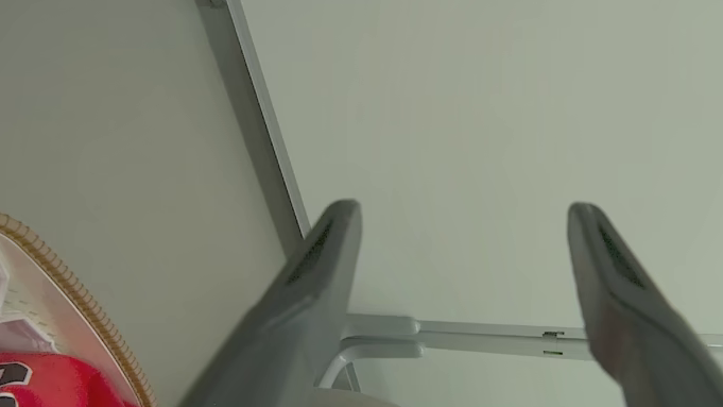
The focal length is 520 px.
Say which is nearer to the lens: the spot at (80, 160) or the spot at (541, 254).
Answer:
The spot at (80, 160)
Checking: how far is the spot at (13, 120) from my camera right now (mm)? Roughly is fine.
Answer:
523 mm
For this image, is the spot at (273, 189) less than 600 mm away from the camera? (Y/N)
Answer:
N
Quick one: depth of the spot at (629, 353) (mm)? Roughly is fine.
Answer:
72 mm
Quick one: depth of the spot at (519, 71) (mm)? Roughly is fine.
Answer:
630 mm
